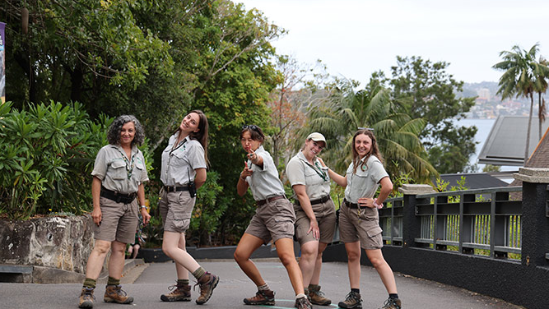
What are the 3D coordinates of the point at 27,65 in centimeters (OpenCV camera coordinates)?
(-640, -232, 1767)

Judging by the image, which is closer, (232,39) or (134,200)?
(134,200)

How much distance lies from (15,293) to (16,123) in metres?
2.67

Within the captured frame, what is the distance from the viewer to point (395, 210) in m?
13.9

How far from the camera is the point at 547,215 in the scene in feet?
24.0

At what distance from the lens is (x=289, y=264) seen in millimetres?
6369

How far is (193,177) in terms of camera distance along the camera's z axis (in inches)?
269

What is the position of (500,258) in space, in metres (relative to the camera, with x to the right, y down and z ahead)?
(2.81, 1.30, 8.55)

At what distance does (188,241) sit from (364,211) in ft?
85.2

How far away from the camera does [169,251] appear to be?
21.9 feet

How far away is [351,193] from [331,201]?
0.27m

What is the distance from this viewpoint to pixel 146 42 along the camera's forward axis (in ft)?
42.4

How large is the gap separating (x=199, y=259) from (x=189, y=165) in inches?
874

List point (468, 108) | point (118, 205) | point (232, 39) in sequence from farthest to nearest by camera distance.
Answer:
point (468, 108) → point (232, 39) → point (118, 205)

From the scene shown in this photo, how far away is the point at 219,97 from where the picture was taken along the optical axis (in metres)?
28.6

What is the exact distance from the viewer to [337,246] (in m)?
18.6

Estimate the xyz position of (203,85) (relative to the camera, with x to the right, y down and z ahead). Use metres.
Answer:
(-2.83, -2.78, 27.26)

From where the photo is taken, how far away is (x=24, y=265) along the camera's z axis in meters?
8.61

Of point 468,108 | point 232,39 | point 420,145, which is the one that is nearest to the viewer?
point 232,39

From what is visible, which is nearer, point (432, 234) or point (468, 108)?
point (432, 234)

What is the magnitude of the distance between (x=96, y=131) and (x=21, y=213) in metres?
2.20

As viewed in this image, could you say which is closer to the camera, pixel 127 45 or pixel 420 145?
pixel 127 45

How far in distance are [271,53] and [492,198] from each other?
23.7 m
